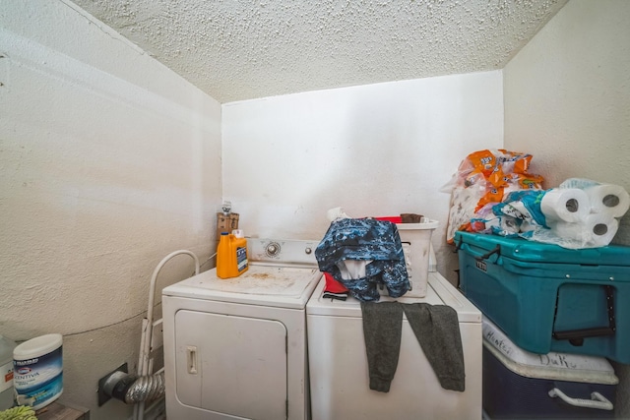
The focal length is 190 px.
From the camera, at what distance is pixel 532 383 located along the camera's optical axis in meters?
0.75

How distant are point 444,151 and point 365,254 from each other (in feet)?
3.80

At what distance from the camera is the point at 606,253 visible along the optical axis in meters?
0.69

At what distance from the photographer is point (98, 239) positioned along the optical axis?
98cm

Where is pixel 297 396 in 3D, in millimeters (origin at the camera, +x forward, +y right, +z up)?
(820, -73, -796)

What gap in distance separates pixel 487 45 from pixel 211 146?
2.06 metres

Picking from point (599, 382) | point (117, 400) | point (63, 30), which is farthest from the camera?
point (117, 400)

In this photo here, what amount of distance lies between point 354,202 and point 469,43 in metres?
1.18

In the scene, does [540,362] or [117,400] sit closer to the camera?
[540,362]

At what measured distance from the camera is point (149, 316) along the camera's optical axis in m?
1.05

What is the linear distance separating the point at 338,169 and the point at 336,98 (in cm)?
59

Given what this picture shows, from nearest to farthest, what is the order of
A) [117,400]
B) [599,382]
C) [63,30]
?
[599,382] < [63,30] < [117,400]

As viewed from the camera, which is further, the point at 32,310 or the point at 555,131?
the point at 555,131

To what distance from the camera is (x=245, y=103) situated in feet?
5.75

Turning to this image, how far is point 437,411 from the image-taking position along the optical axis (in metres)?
0.76

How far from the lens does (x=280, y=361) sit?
837 millimetres

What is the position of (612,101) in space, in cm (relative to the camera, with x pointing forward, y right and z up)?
(79, 122, 44)

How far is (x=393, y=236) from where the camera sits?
0.85m

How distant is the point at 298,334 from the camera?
0.83 m

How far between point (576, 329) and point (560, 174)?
757 mm

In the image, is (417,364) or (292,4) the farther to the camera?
(292,4)

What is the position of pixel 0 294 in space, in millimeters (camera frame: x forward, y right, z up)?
(725, -1183, -318)

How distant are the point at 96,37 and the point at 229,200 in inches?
46.4
